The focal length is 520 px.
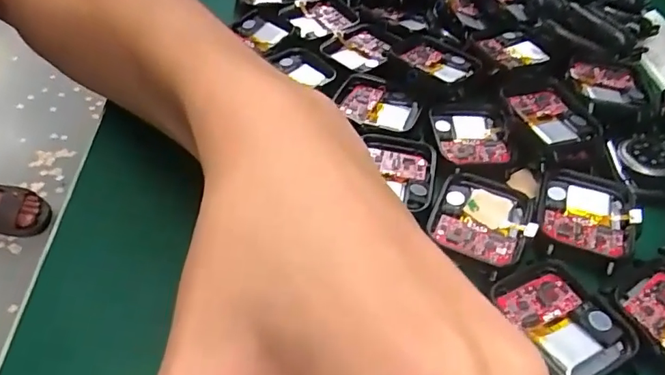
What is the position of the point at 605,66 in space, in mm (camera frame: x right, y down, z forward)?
(142, -63, 268)

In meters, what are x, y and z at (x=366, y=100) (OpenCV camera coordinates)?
(0.017, -0.043, 0.259)

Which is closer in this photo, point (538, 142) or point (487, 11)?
point (538, 142)

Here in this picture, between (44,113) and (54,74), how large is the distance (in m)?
0.14

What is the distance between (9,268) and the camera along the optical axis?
3.432 feet

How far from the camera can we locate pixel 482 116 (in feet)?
0.82

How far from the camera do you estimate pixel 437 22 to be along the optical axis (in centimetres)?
28.7

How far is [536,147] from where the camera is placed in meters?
0.23

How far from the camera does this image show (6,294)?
100.6 cm

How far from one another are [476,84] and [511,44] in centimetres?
4.6

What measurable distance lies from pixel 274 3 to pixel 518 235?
21.4 cm

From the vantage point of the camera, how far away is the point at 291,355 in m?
0.11

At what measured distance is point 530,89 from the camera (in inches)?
9.87

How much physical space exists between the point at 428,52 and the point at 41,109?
58.05 inches

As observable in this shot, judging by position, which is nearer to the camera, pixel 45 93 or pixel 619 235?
pixel 619 235

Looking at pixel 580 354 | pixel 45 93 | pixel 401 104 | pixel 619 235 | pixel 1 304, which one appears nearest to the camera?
pixel 580 354

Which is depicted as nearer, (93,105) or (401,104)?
(401,104)

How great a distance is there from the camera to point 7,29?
1541mm

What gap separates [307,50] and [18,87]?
155.2cm

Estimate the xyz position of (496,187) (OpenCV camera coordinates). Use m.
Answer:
(0.068, 0.000, 0.215)

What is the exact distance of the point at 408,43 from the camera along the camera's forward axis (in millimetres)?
279

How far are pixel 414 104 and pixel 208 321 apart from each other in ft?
0.56

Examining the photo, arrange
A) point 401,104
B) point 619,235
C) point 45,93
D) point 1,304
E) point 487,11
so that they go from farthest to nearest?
1. point 45,93
2. point 1,304
3. point 487,11
4. point 401,104
5. point 619,235
